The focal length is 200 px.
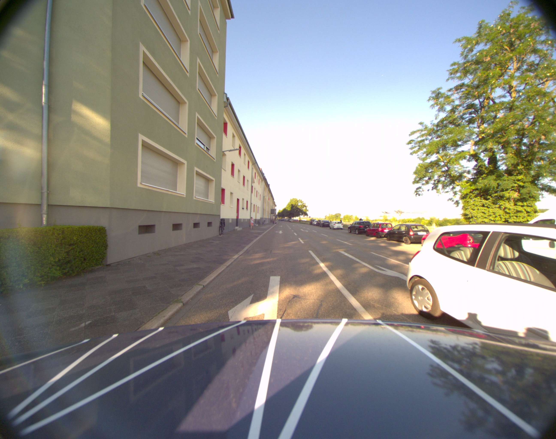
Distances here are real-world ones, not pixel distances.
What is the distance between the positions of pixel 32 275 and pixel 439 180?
84.9 ft

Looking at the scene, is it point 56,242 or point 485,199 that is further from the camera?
point 485,199

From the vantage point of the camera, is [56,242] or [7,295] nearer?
[7,295]

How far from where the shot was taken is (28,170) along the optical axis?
4462mm

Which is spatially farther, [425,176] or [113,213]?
[425,176]

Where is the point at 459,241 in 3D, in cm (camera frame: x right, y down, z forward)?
(244, 27, 264)

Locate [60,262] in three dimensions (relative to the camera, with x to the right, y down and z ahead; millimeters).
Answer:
(-4534, 851, 4054)

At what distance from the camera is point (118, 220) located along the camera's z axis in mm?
5740

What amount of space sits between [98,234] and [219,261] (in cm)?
357

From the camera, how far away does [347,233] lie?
26.2 meters

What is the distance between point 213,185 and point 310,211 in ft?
216

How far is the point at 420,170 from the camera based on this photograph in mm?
15397

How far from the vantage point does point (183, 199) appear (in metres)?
9.32

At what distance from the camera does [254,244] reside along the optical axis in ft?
41.1

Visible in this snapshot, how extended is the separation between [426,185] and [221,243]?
1844 centimetres

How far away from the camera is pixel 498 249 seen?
2.15m

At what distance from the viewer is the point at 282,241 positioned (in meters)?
13.6

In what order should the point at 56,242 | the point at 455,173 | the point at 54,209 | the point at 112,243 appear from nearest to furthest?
the point at 56,242, the point at 54,209, the point at 112,243, the point at 455,173

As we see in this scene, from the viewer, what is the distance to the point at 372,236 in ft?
68.6

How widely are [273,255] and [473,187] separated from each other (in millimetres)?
16578

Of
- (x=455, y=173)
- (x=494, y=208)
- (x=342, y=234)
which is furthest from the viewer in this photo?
(x=342, y=234)

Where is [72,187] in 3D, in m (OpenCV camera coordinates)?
(-5.16, -0.85, 4.88)

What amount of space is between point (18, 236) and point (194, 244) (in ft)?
22.6
